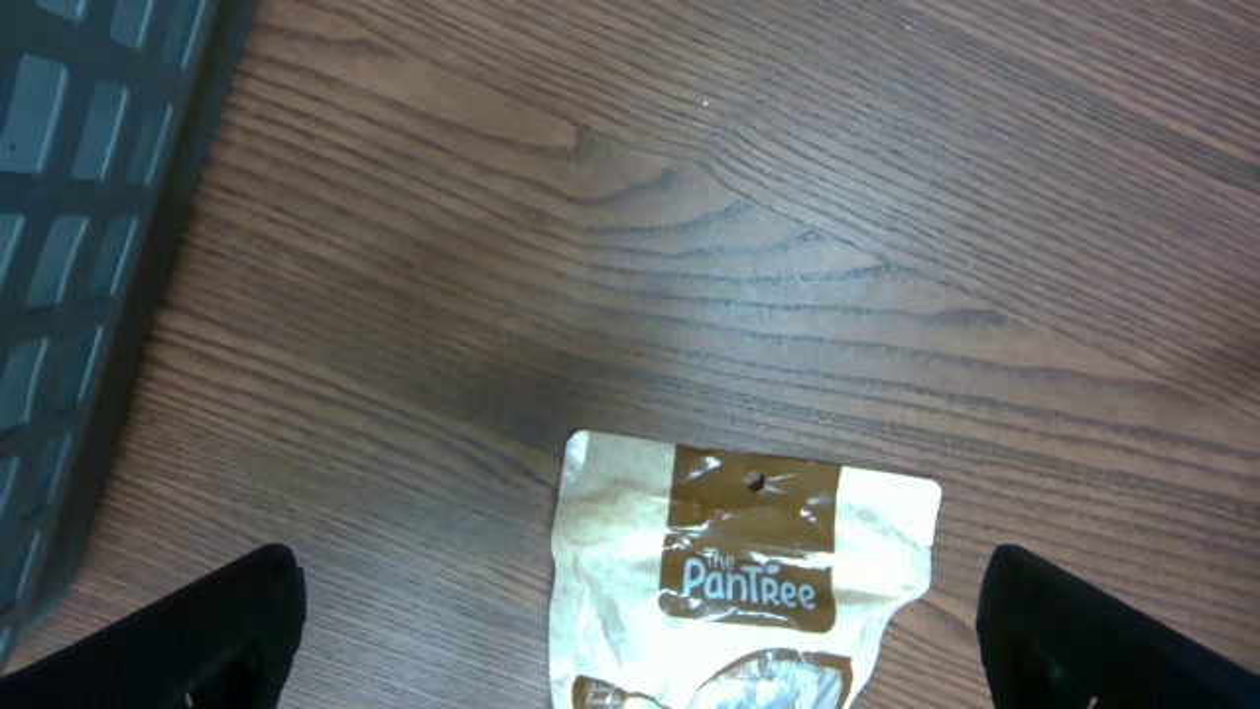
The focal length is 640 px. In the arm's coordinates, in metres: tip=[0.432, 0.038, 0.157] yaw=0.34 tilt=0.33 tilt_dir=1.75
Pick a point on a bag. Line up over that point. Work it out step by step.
Bag: pixel (745, 560)
Going straight down, the gripper lands at: (605, 390)
Gap right in the picture: about 0.060 m
Gap up in the picture: about -0.073 m
Picture right, in the arm's axes = (cos(yaw), sin(yaw)) = (cos(0.34), sin(0.34)) = (0.943, 0.333)
Picture up, in the arm's axes = (-sin(yaw), cos(yaw)) = (-0.333, 0.943)
Move = gap right * picture right + gap up * picture up = 0.060 * (0.943, 0.333) + (-0.073) * (-0.333, 0.943) = (0.081, -0.049) m
New position = tip + move = (0.432, 0.038) + (0.081, -0.049) = (0.513, -0.011) m
Distance to move = sqrt(0.081^2 + (-0.049)^2) = 0.095 m
Lined up before moving (within 0.02 m)? 0.095 >= 0.02, so no
